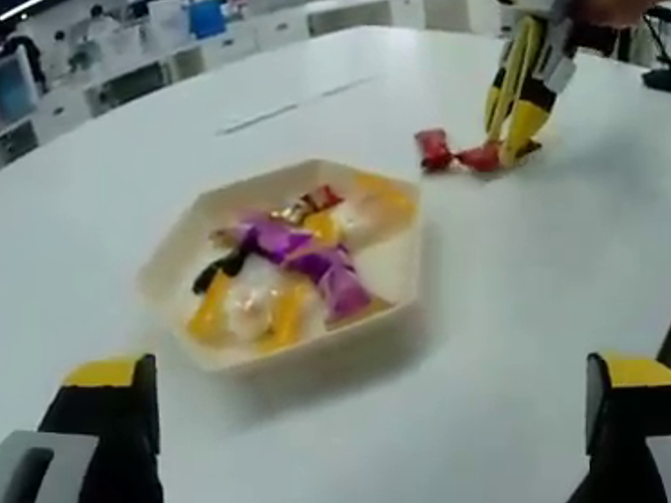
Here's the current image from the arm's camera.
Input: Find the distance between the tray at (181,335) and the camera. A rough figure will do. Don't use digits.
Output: two hundred fifteen millimetres
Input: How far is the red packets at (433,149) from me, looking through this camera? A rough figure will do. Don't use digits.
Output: three hundred sixty-six millimetres
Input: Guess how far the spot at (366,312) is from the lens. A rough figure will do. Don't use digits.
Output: two hundred seventeen millimetres
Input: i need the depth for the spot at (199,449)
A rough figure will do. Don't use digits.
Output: one hundred eighty-three millimetres
